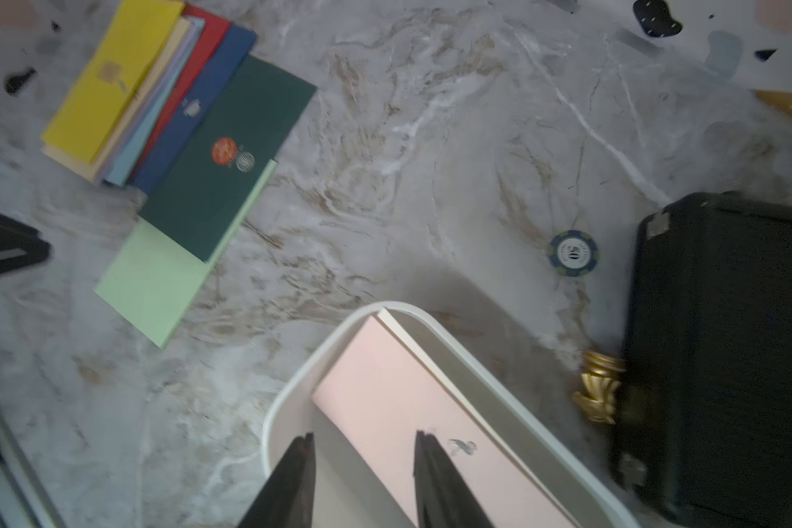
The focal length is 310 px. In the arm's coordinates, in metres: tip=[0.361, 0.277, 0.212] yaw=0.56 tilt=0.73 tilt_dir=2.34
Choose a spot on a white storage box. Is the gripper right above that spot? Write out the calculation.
White storage box: pixel (360, 522)
Spot straight below the gripper: (399, 399)
Offset right in the image ~ -0.041 m
Offset up in the image ~ -0.101 m
Image right, in the arm's axes = (cos(yaw), sin(yaw)) = (cos(0.56), sin(0.56)) = (0.847, 0.531)
Image up, in the arm's axes = (-sin(yaw), cos(yaw)) = (-0.531, 0.847)
Move = offset right * image right + offset up * image up = -0.041 * (0.847, 0.531) + (-0.101) * (-0.531, 0.847) = (0.019, -0.107) m
Goal = tip + move = (0.361, 0.277) + (0.019, -0.107) = (0.380, 0.170) m
Distance to move = sqrt(0.019**2 + (-0.107)**2) = 0.109 m
Lined up (within 0.02 m)? 0.109 >= 0.02, so no
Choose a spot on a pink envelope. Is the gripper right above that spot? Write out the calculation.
Pink envelope: pixel (381, 397)
Spot straight below the gripper: (399, 399)
Offset right in the image ~ -0.014 m
Offset up in the image ~ 0.000 m
Image right, in the arm's axes = (cos(yaw), sin(yaw)) = (cos(0.56), sin(0.56)) = (0.847, 0.531)
Image up, in the arm's axes = (-sin(yaw), cos(yaw)) = (-0.531, 0.847)
Move = offset right * image right + offset up * image up = -0.014 * (0.847, 0.531) + 0.000 * (-0.531, 0.847) = (-0.012, -0.007) m
Goal = tip + move = (0.361, 0.277) + (-0.012, -0.007) = (0.349, 0.270) m
Distance to move = sqrt((-0.012)**2 + (-0.007)**2) = 0.014 m
Lined up (within 0.02 m)? 0.014 < 0.02, so yes
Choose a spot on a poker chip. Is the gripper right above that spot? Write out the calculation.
Poker chip: pixel (572, 252)
Spot straight below the gripper: (399, 399)
Offset right in the image ~ 0.152 m
Offset up in the image ~ 0.114 m
Image right, in the arm's axes = (cos(yaw), sin(yaw)) = (cos(0.56), sin(0.56)) = (0.847, 0.531)
Image up, in the arm's axes = (-sin(yaw), cos(yaw)) = (-0.531, 0.847)
Move = offset right * image right + offset up * image up = 0.152 * (0.847, 0.531) + 0.114 * (-0.531, 0.847) = (0.068, 0.177) m
Goal = tip + move = (0.361, 0.277) + (0.068, 0.177) = (0.429, 0.454) m
Distance to move = sqrt(0.068**2 + 0.177**2) = 0.190 m
Lined up (within 0.02 m)? 0.190 >= 0.02, so no
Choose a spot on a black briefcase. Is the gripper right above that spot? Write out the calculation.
Black briefcase: pixel (713, 430)
Spot straight below the gripper: (399, 399)
Offset right in the image ~ 0.190 m
Offset up in the image ~ -0.012 m
Image right, in the arm's axes = (cos(yaw), sin(yaw)) = (cos(0.56), sin(0.56)) = (0.847, 0.531)
Image up, in the arm's axes = (-sin(yaw), cos(yaw)) = (-0.531, 0.847)
Move = offset right * image right + offset up * image up = 0.190 * (0.847, 0.531) + (-0.012) * (-0.531, 0.847) = (0.167, 0.091) m
Goal = tip + move = (0.361, 0.277) + (0.167, 0.091) = (0.528, 0.368) m
Distance to move = sqrt(0.167**2 + 0.091**2) = 0.190 m
Lined up (within 0.02 m)? 0.190 >= 0.02, so no
